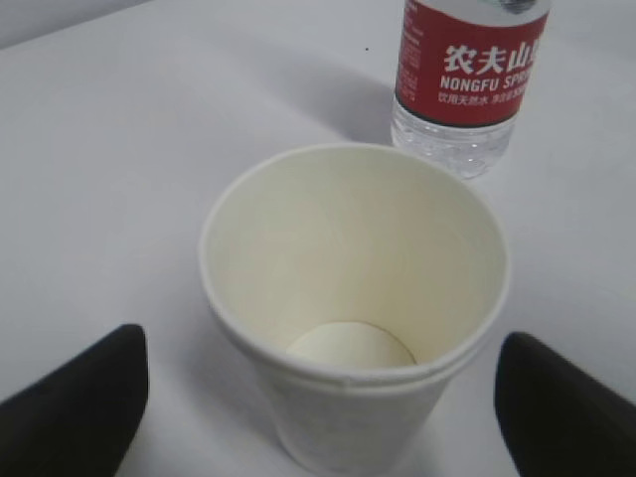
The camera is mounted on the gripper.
Which way should the camera pan to push the bottle at (467, 50) further from the centre of the view, left or right?
A) right
B) left
B)
Suppose the bottle at (467, 50) and the cup trade spots. Would the bottle at (467, 50) then be the one farther right in the image?
A) yes
B) no
B)
If the photo were read like a map with north at the top, which of the cup or the bottle at (467, 50) would be further north?
A) the bottle
B) the cup
A)
